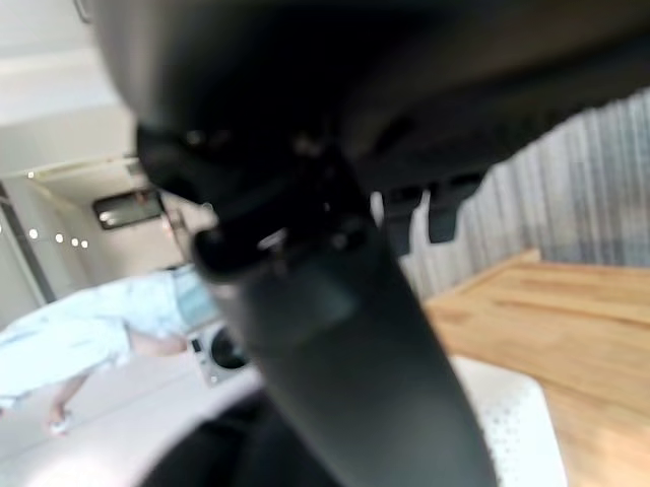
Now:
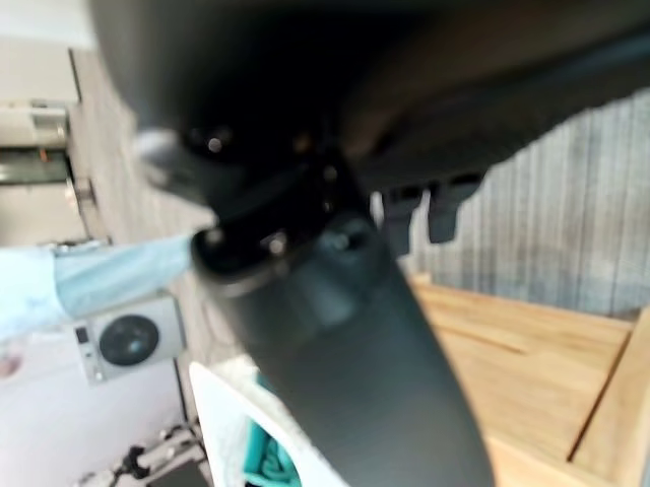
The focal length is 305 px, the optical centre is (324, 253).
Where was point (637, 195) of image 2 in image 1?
out of view
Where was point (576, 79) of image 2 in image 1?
on the gripper
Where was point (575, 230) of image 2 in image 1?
out of view
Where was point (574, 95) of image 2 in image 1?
on the gripper
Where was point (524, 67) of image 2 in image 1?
on the gripper
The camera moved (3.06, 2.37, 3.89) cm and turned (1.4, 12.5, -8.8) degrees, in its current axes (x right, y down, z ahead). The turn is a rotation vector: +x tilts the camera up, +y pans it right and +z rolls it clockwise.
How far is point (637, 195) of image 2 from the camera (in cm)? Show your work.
In image 1: out of view, so can't triangulate
Depth by eye ≈ 47.5 cm
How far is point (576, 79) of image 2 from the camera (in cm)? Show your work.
In image 1: it moves with the camera, so can't triangulate
Depth by eye ≈ 5.7 cm
